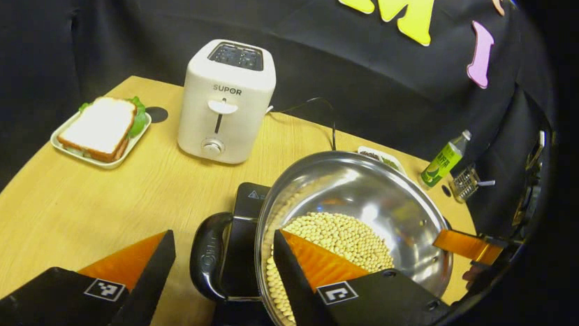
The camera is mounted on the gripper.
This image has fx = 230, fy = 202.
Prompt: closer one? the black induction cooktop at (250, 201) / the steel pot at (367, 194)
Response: The black induction cooktop

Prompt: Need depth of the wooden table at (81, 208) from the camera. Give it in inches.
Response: 6.5 inches

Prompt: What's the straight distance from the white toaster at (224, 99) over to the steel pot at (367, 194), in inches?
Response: 8.6 inches

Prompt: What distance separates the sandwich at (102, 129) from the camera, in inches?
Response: 8.5 inches

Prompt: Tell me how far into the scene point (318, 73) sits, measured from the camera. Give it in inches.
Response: 21.0 inches

